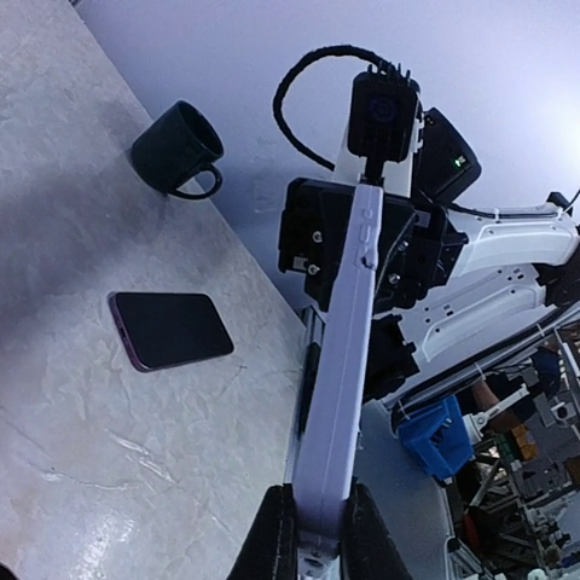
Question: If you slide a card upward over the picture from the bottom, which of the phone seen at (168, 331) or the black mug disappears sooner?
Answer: the phone

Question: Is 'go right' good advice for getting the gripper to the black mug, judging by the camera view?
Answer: no

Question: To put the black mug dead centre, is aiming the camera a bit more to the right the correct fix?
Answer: no

